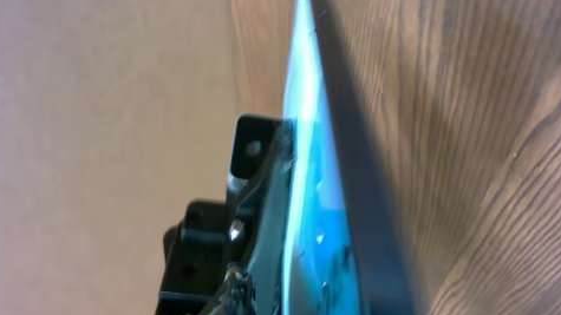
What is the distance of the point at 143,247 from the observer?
2.104 ft

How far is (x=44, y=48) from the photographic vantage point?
1.302 ft

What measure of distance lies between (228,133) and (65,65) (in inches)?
10.11

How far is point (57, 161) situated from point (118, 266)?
0.235 meters

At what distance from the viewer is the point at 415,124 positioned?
12.93 inches

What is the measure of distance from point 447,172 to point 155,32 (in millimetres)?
357

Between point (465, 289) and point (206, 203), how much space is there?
30.3 centimetres

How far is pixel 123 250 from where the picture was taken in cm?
61.8

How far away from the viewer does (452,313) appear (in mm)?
398

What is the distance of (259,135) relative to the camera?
219 mm

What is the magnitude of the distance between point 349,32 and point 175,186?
385 mm

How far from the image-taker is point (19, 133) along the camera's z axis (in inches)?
16.79

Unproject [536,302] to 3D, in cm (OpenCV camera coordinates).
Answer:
(21.3, 12.1, 30.5)

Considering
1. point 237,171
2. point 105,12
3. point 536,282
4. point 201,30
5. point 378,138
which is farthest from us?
point 201,30

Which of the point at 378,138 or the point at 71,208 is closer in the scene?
the point at 378,138

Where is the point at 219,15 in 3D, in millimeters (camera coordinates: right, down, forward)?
(-78, -182, 494)

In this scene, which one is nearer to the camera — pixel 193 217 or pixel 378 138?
pixel 193 217

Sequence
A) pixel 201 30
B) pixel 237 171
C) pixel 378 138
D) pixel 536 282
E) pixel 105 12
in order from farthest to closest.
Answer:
pixel 201 30
pixel 105 12
pixel 378 138
pixel 536 282
pixel 237 171

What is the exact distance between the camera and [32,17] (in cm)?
37.6

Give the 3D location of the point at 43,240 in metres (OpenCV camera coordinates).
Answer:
(-0.310, 0.108, 0.519)

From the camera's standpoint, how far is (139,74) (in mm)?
473

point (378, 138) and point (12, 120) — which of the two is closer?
point (378, 138)

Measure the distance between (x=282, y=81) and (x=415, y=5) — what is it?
0.216m
